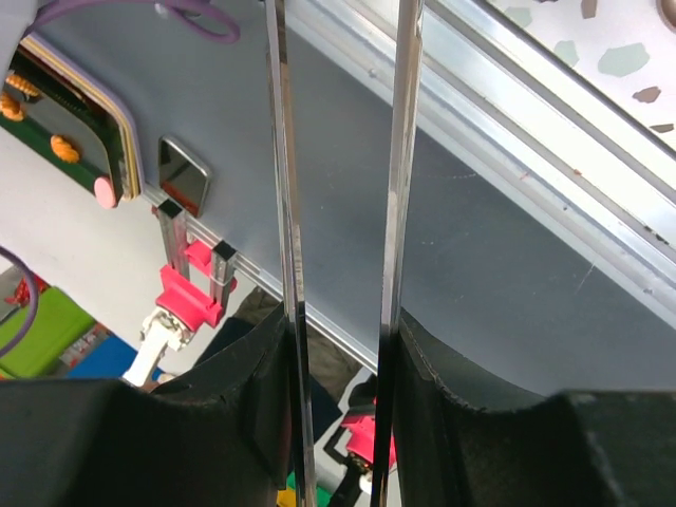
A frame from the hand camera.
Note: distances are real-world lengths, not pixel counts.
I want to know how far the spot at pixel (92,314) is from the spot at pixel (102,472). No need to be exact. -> 87 inches
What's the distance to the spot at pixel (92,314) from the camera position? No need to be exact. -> 75 inches
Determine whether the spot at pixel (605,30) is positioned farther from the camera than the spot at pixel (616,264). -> No
